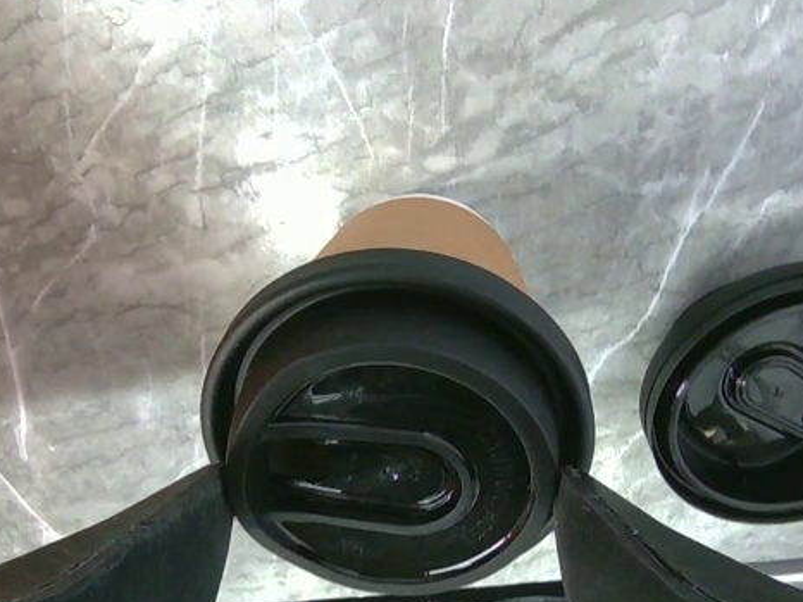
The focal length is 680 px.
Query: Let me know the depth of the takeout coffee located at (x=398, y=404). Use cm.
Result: 13.6 centimetres
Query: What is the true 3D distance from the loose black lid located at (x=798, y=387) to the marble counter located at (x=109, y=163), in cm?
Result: 23.5 centimetres
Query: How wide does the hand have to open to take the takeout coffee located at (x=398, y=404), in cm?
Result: 7.9 centimetres
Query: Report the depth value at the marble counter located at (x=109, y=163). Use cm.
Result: 21.4 centimetres
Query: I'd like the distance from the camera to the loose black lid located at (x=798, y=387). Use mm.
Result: 223 millimetres
